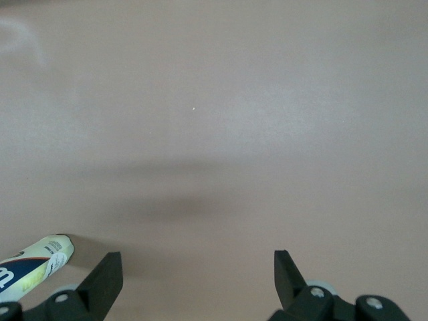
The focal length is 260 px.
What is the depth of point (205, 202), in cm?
56.4
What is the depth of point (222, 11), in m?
0.530
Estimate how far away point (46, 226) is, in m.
0.587
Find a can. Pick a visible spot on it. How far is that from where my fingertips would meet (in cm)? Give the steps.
Where the fingertips would meet: at (198, 255), depth ≈ 16.4 cm
Can: at (30, 268), depth ≈ 45.0 cm
Ahead = object depth − fingertip depth = 45.0 − 16.4 = 28.6 cm
Right of the fingertips ≈ -31.4 cm
Down from the fingertips ≈ 12.7 cm
Total distance = √(ahead² + right² + down²) = √(28.6² + (-31.4)² + 12.7²) = 44.3 cm
